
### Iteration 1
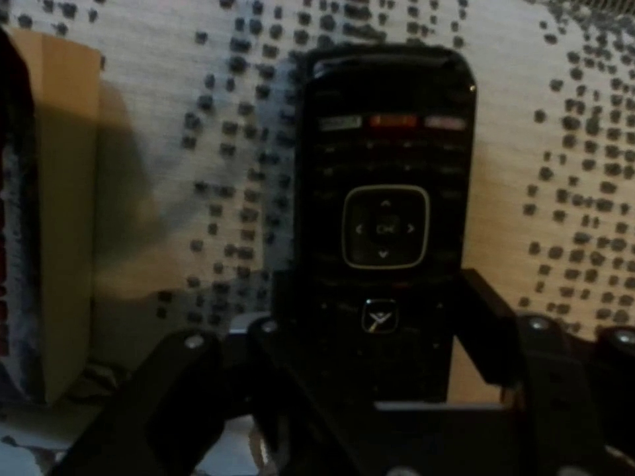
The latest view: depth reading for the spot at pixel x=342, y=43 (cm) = 16

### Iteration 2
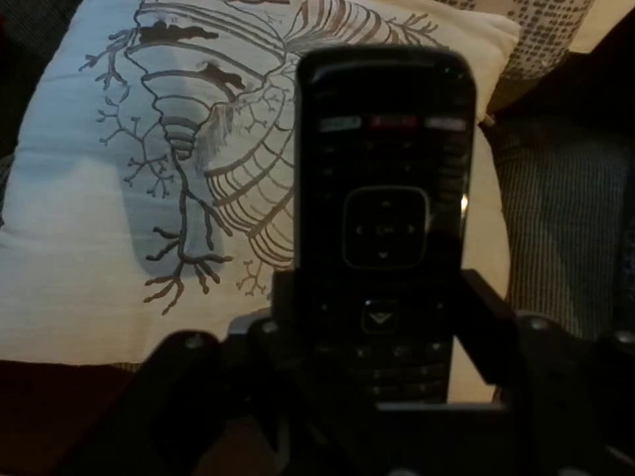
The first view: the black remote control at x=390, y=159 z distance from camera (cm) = 14
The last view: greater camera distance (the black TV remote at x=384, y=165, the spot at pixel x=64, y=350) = spot at pixel x=64, y=350
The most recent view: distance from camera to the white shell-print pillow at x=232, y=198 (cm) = 33
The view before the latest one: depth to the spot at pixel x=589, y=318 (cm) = 19
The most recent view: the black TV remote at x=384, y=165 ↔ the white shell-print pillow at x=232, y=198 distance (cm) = 20
